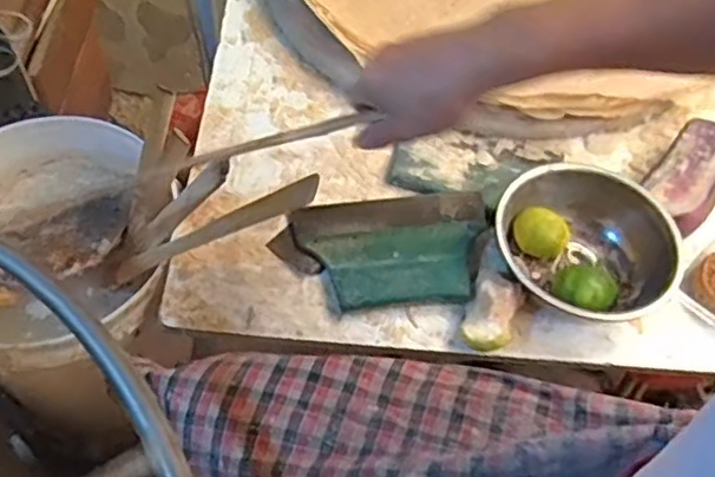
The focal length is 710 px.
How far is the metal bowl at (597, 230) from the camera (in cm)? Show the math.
Endpoints: (496, 243), (682, 243)
Real span ≈ 17.9 cm
Span in the image = 682 - 496 = 186 px
Distance from the camera = focal length · real span / span in the image = 710 · 17.9 / 186 = 68.3 cm
